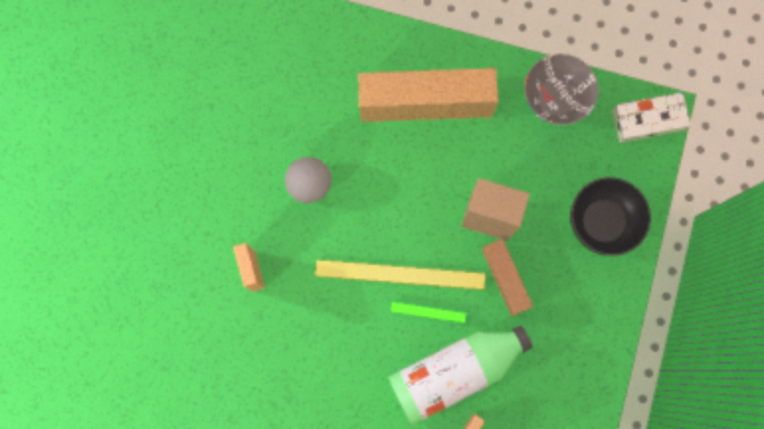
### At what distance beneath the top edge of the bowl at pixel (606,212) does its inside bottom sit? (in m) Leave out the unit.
0.037

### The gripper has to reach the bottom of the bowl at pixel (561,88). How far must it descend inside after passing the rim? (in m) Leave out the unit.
0.035

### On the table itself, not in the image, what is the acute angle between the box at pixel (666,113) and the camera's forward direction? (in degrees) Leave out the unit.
83

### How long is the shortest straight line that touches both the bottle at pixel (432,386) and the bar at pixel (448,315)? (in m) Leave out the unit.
0.020

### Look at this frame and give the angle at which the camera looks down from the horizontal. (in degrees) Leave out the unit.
81

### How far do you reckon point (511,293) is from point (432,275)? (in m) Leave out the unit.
0.099

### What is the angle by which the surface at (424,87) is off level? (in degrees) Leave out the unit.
0

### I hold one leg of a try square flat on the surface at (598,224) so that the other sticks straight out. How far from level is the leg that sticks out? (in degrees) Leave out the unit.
89

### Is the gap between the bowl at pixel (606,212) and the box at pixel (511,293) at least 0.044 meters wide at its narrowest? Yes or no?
Yes

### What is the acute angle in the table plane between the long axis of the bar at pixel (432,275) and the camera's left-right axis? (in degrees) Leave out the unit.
5

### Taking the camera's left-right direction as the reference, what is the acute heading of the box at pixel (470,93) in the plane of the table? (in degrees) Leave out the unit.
2

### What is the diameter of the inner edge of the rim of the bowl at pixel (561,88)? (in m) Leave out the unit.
0.088

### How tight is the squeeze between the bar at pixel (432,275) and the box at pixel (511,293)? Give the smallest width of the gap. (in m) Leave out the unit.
0.010

